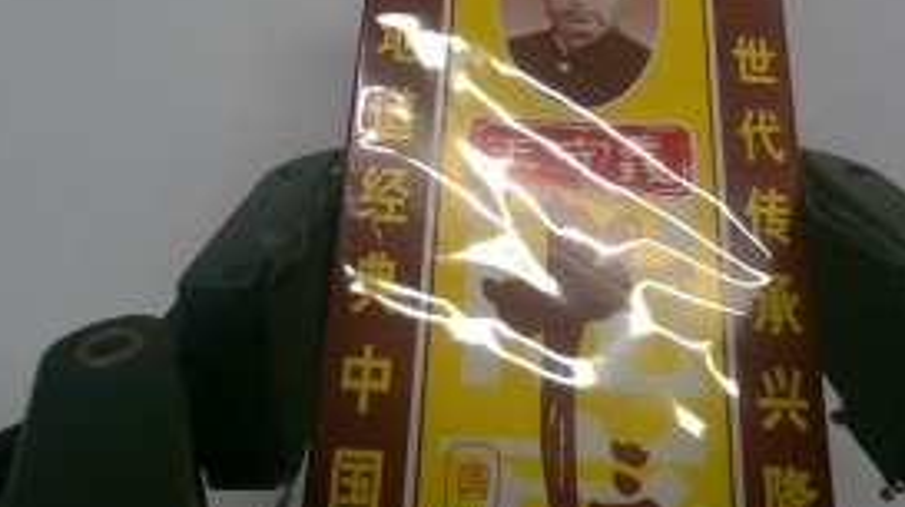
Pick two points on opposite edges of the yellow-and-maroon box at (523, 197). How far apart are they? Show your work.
True size: about 5.2 cm
Opposite edges: (346, 197), (797, 197)
Apparent size = 797 - 346 = 451 px
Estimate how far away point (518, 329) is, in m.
0.077
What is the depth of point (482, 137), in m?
0.084
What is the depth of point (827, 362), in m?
0.079
